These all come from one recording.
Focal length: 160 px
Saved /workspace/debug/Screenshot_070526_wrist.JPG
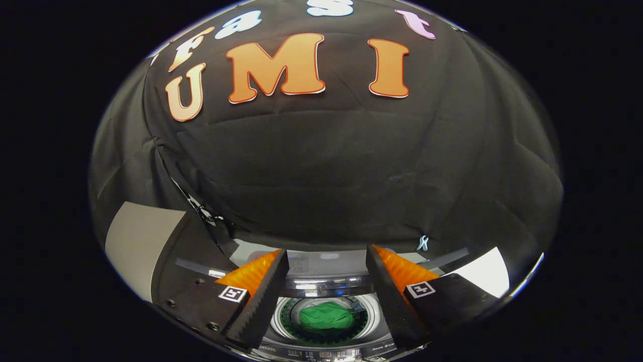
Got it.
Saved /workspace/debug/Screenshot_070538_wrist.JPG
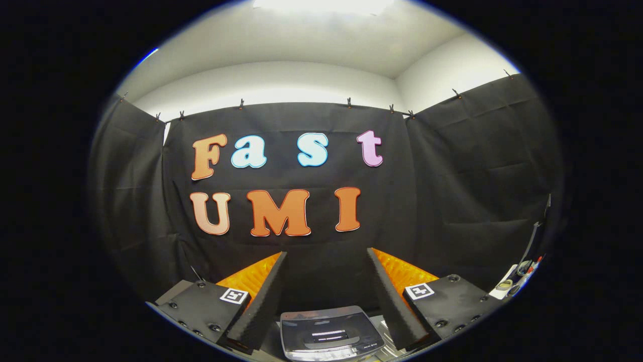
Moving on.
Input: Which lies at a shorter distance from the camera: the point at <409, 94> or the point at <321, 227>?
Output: The point at <321, 227>.
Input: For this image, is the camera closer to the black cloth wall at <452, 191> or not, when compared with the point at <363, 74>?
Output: Yes.
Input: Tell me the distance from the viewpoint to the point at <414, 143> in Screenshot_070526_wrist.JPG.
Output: 60.5 centimeters.
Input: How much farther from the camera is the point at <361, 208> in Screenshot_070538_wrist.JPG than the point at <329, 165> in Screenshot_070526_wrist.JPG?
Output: 31.3 centimeters.
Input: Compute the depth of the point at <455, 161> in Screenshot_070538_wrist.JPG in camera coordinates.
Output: 86.9 centimeters.
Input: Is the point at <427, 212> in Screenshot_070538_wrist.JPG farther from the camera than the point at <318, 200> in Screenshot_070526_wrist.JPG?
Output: Yes.
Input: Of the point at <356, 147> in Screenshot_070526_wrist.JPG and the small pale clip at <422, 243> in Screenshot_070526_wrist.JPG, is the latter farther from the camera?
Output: Yes.
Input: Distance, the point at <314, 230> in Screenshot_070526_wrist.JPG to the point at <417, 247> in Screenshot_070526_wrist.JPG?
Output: 82.0 centimeters.
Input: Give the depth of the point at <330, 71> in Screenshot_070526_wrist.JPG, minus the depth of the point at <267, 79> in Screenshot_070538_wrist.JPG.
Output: -75.3 centimeters.
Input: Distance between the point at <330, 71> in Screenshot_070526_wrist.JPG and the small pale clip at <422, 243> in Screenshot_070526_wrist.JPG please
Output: 132.0 centimeters.
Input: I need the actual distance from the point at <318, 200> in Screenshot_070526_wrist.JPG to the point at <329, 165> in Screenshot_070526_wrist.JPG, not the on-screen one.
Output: 25.2 centimeters.
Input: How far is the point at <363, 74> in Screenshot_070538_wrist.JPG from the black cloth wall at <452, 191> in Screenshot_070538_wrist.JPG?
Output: 166.3 centimeters.
